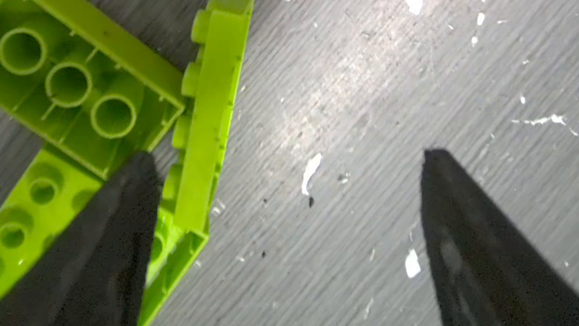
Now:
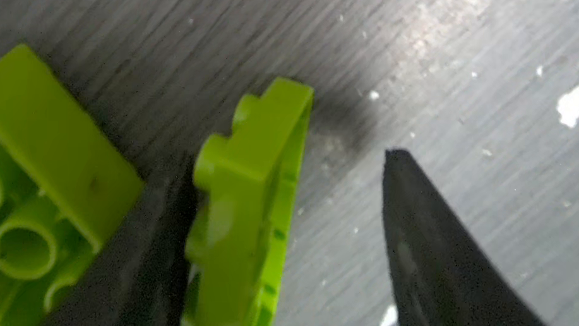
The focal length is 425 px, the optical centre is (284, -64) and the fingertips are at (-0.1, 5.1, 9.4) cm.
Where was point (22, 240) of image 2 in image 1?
[66, 79]
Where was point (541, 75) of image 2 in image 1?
out of view
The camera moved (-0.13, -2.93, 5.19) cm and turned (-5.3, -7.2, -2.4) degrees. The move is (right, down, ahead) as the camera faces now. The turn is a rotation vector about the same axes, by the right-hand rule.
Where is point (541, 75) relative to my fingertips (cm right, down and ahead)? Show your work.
Same point in image 1: out of view, so can't triangulate
Estimated depth ~ 10.3 cm
Right of the camera ~ 6.2 cm
Down from the camera ~ 3.2 cm
From the fingertips = (right, down, depth) - fingertips = (6.2, 3.2, 10.3) - (-0.1, 5.1, 9.4) = (6.3, -1.9, 0.9) cm
Between the fingers? no
